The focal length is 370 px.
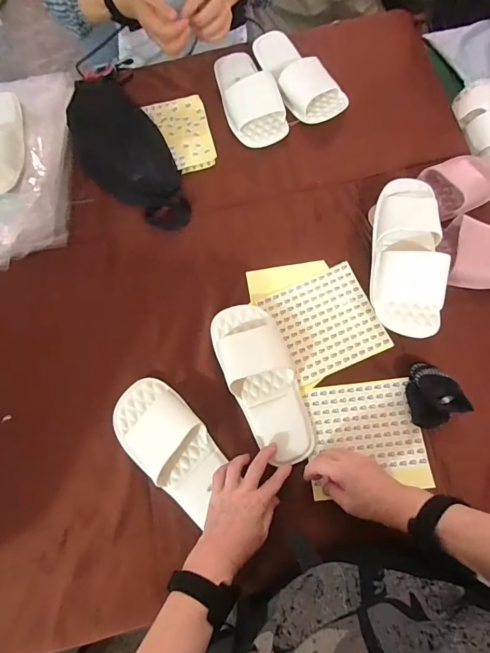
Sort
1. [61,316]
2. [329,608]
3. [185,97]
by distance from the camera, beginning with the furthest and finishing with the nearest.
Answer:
[185,97] > [61,316] > [329,608]

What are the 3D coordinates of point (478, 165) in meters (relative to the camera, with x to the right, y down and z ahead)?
(0.406, -0.279, 0.642)

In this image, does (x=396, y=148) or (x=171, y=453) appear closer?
(x=171, y=453)

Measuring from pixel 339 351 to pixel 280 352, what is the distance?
95 mm

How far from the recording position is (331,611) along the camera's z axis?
0.312m

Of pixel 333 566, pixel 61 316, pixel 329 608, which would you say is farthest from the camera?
pixel 61 316

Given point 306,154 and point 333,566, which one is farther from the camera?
point 306,154

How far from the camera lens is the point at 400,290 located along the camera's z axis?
557mm

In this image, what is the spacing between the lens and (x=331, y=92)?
0.710m

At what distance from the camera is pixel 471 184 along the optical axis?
24.21 inches

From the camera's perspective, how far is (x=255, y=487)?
482 mm

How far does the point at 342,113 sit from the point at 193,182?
31.0cm

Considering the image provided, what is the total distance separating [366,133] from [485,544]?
2.172ft

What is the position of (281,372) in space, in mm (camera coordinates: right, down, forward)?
(56, 71, 565)

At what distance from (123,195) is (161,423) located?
406 mm

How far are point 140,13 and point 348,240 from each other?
20.40 inches

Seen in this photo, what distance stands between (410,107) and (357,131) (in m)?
0.119

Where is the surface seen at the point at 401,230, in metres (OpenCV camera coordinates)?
(0.247, -0.151, 0.586)

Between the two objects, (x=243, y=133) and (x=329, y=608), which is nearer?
(x=329, y=608)

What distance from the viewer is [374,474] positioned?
45.5 cm

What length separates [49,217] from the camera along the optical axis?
644mm

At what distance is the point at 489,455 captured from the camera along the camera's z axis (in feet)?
1.712

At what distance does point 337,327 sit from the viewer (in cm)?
59.4
